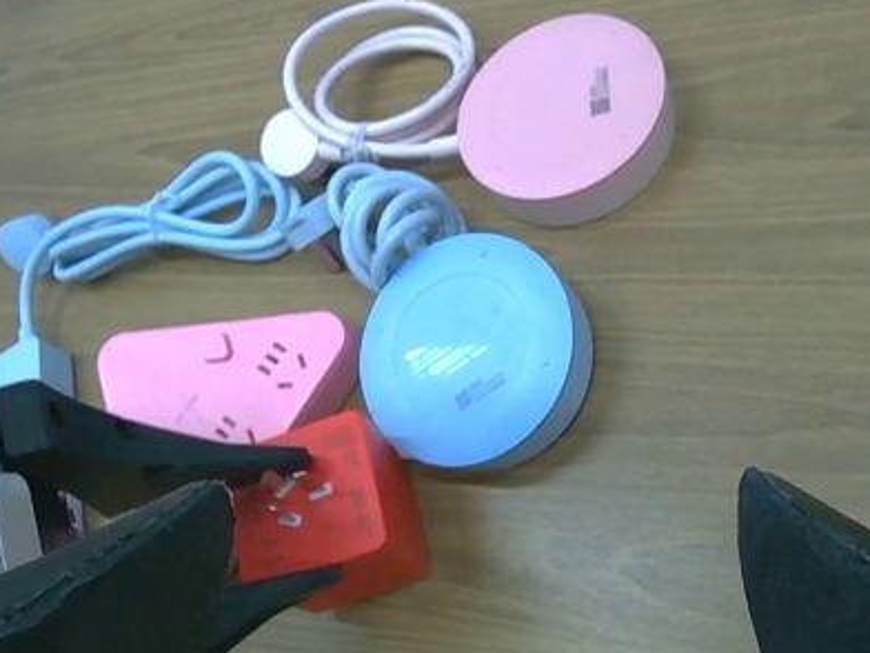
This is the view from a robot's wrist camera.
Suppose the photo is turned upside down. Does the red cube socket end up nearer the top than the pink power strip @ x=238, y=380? Yes.
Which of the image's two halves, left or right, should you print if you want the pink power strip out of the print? Right.
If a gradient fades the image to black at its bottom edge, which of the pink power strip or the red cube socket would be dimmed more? The red cube socket.
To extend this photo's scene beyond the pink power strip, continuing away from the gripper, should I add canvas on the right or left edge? Left.
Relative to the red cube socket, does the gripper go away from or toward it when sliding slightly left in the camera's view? Toward.
